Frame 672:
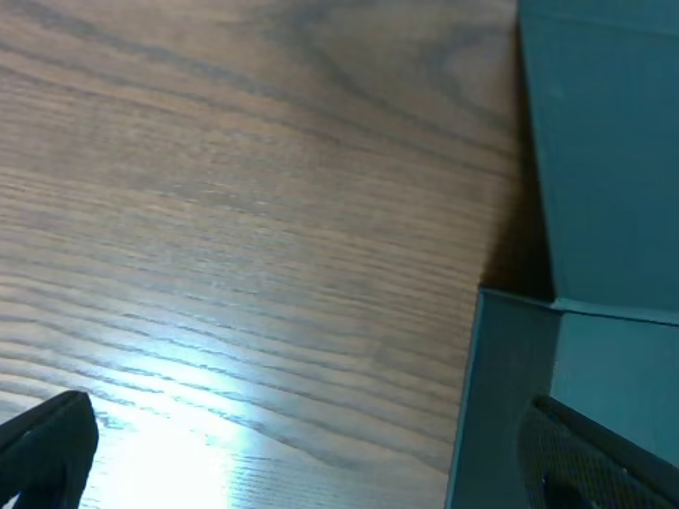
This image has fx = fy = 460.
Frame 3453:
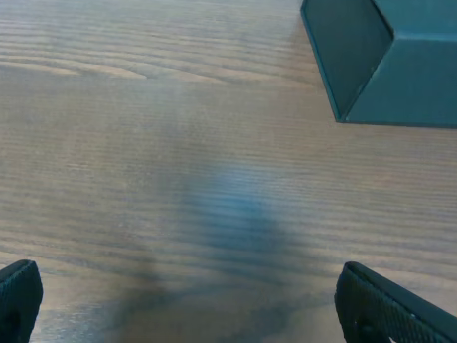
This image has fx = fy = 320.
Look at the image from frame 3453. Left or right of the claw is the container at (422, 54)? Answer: Right.
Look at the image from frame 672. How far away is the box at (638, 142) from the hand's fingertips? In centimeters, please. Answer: 24.1 centimetres.
